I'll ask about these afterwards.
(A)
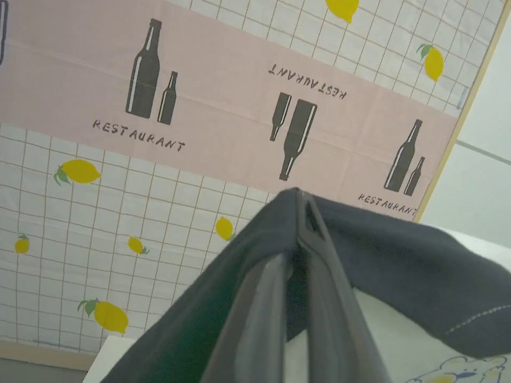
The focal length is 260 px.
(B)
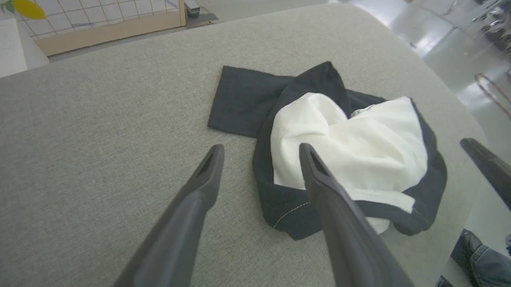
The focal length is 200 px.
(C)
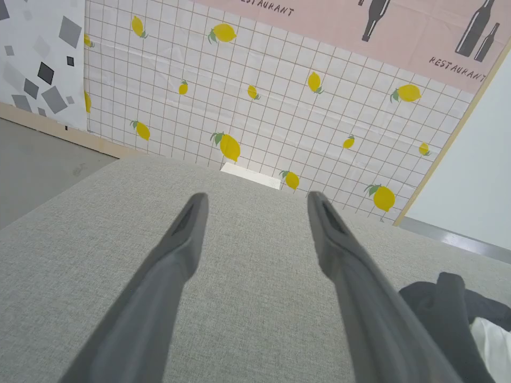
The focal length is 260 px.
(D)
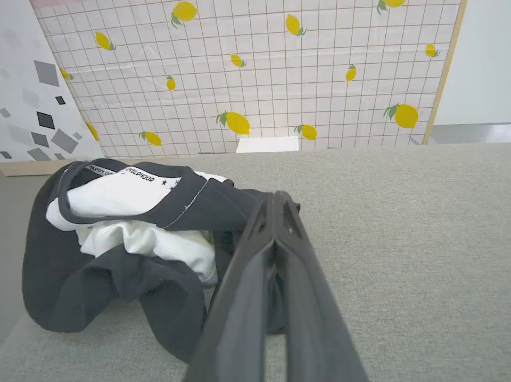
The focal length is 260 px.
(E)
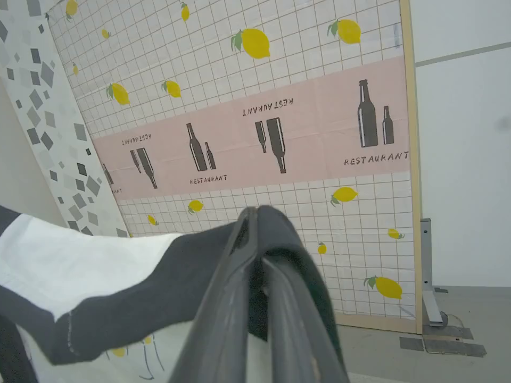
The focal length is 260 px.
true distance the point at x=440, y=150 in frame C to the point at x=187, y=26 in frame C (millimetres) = 901
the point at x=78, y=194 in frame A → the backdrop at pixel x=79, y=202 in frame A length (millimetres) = 18
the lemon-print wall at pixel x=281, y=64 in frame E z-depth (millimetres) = 782
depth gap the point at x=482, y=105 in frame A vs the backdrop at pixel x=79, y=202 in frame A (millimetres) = 166
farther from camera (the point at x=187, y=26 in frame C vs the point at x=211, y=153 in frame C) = point at x=211, y=153 in frame C
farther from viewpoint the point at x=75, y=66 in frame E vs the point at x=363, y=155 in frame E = point at x=75, y=66 in frame E
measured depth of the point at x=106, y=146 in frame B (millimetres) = 179
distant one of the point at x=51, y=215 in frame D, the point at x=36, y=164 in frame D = point at x=36, y=164 in frame D
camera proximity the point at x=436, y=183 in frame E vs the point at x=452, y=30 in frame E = point at x=452, y=30 in frame E
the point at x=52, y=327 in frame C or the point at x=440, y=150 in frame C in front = point at x=52, y=327 in frame C
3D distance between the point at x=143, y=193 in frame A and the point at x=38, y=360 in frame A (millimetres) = 557
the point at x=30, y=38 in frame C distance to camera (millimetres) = 867
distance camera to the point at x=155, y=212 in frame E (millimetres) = 1205
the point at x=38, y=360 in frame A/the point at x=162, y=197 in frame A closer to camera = point at x=162, y=197 in frame A
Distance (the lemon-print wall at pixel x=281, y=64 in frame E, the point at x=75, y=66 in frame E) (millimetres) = 903
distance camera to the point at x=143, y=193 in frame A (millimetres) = 589
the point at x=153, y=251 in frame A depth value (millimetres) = 632
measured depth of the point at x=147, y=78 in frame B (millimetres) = 225
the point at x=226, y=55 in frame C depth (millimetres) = 816
